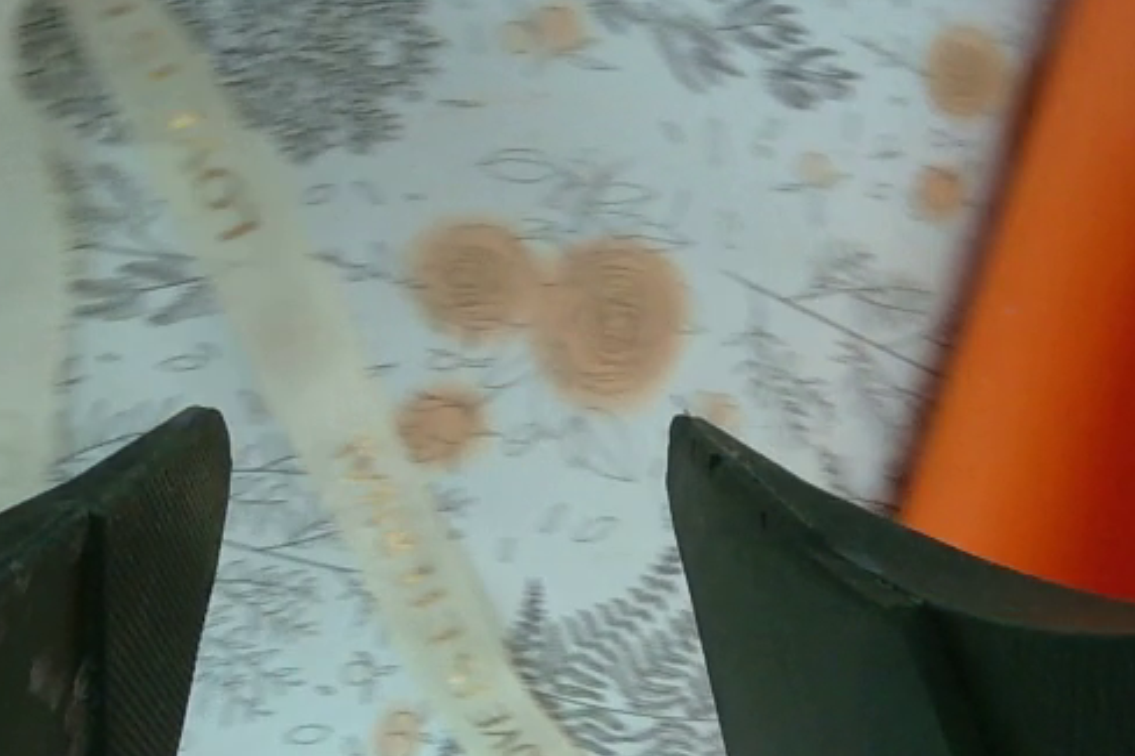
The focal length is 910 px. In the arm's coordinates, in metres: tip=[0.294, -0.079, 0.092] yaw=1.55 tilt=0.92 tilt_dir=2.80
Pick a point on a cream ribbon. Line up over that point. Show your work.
Cream ribbon: at (284, 338)
Going straight down, the gripper lands at: (327, 388)
Error right in the picture: about -0.011 m
Error up in the picture: about 0.013 m
Picture right, in the arm's axes = (cos(yaw), sin(yaw)) = (cos(1.55), sin(1.55)) = (0.021, 1.000)
Picture up, in the arm's axes = (-sin(yaw), cos(yaw)) = (-1.000, 0.021)
Move = error right * picture right + error up * picture up = -0.011 * (0.021, 1.000) + 0.013 * (-1.000, 0.021) = (-0.013, -0.011) m
Target = tip + move = (0.294, -0.079) + (-0.013, -0.011) = (0.281, -0.090) m
Length of the move = sqrt((-0.013)^2 + (-0.011)^2) = 0.017 m
Lined up to begin with (within 0.02 m)? 0.017 < 0.02, so yes
